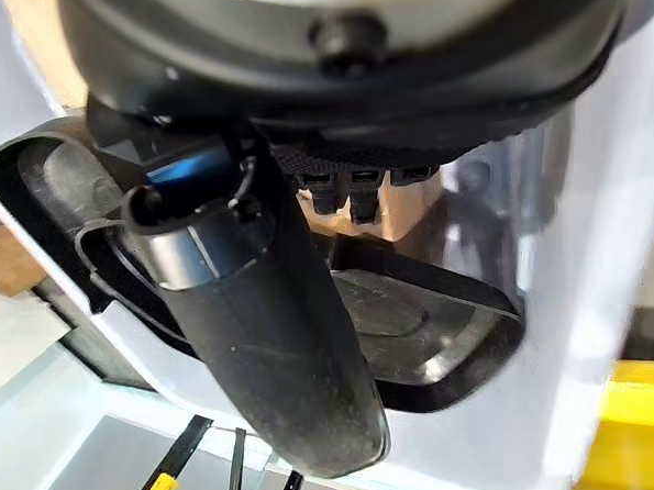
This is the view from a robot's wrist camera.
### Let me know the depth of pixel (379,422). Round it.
8 cm.

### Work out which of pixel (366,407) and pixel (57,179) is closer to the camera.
Pixel (366,407).

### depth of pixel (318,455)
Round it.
8 cm.

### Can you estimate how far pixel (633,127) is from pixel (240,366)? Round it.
13 cm.

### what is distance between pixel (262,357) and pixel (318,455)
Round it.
3 cm.

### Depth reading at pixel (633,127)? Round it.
10 cm.

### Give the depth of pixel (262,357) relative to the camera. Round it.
7 cm.

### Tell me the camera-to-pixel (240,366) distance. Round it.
7 cm.

